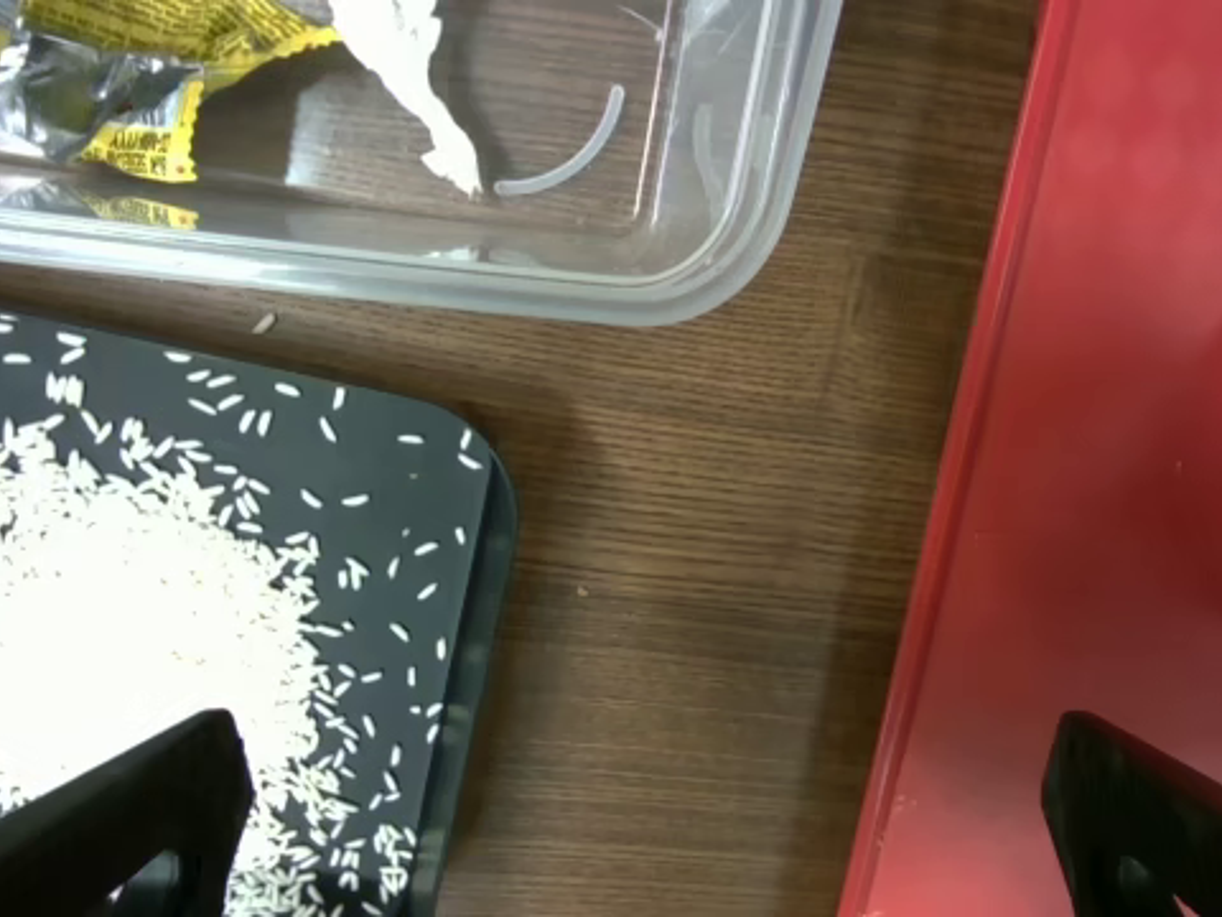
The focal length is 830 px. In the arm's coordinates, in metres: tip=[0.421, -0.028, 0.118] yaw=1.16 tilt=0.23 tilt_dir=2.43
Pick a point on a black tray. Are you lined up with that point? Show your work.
Black tray: at (434, 485)
Spot straight below the gripper: (615, 477)
Offset right in the image: about -0.047 m
Offset up in the image: about 0.000 m
Image right, in the arm's axes = (cos(yaw), sin(yaw)) = (cos(1.16), sin(1.16)) = (0.399, 0.917)
Image up, in the arm's axes = (-sin(yaw), cos(yaw)) = (-0.917, 0.399)
Move = offset right * image right + offset up * image up = -0.047 * (0.399, 0.917) + 0.000 * (-0.917, 0.399) = (-0.019, -0.043) m
New position = tip + move = (0.421, -0.028) + (-0.019, -0.043) = (0.402, -0.071) m
Length of the move = sqrt((-0.019)^2 + (-0.043)^2) = 0.047 m
Lined up (within 0.02 m)? 0.047 >= 0.02, so no
